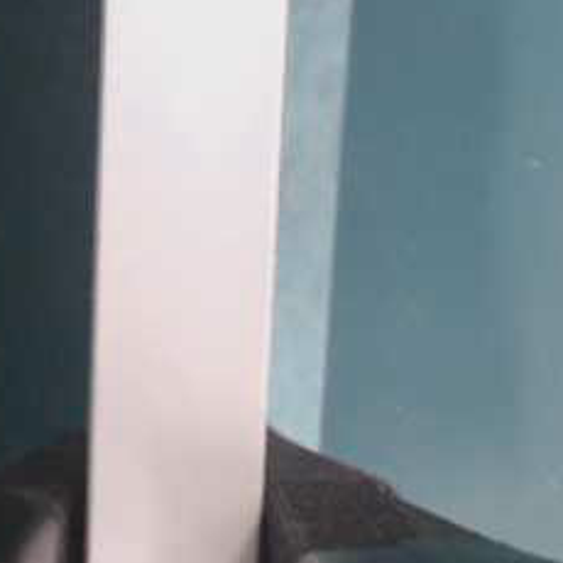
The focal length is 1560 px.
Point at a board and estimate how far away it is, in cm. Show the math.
Location: (189, 309)
Endpoints: (93, 369), (264, 376)
Apparent size = √((264 − 93)² + (376 − 369)²) = 171 px
True size ≈ 1.4 cm
Distance = focal length × true size / apparent size = 1560 × 1.4 / 171 = 12.8 cm
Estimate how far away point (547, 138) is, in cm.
18.2
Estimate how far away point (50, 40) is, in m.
0.166
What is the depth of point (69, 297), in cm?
17.1
